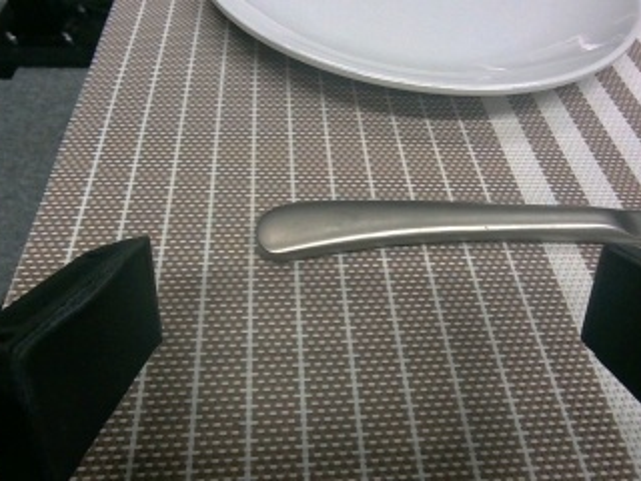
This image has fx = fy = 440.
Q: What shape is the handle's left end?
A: rounded
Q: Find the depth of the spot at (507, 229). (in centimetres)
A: 13.4 cm.
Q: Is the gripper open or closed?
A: open
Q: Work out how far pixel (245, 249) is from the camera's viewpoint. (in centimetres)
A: 12.7 cm.
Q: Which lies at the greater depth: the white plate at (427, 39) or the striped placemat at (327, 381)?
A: The white plate.
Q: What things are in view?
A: a white plate, a metal utensil, a striped placemat and black gripper fingers
